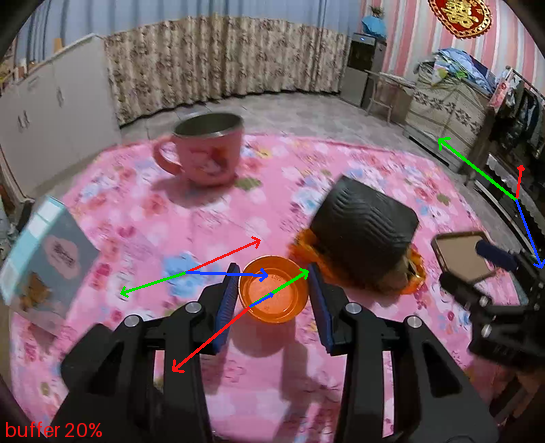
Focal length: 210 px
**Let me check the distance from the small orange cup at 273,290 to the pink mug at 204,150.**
0.15 m.

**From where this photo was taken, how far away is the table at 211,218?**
0.20 m.

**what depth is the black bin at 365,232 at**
0.14 m.

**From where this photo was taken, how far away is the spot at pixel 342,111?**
2.00 m.

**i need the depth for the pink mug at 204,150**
0.19 m.

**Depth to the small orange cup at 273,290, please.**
0.11 m.

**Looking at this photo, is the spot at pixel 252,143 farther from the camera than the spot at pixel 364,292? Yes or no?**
Yes.

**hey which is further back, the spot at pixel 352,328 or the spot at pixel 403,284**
The spot at pixel 403,284.

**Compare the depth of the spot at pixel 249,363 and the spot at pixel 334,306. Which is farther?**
The spot at pixel 249,363.

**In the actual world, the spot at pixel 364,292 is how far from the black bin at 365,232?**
0.06 m.

